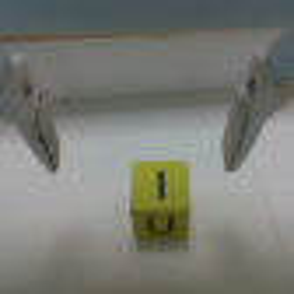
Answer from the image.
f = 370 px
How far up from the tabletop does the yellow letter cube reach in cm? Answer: 4 cm
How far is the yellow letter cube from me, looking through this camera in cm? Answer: 23 cm
